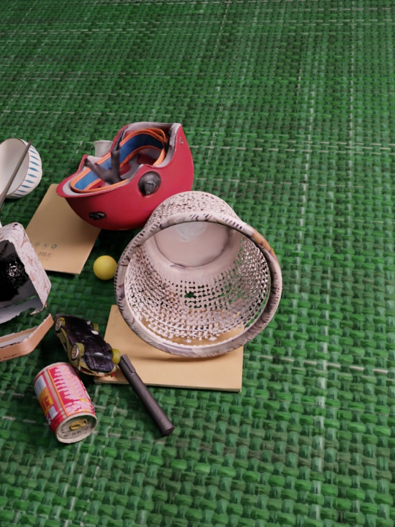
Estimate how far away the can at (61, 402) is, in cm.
92.6
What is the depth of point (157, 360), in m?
1.00
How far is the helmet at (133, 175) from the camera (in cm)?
113.2
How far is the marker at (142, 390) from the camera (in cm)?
93.4
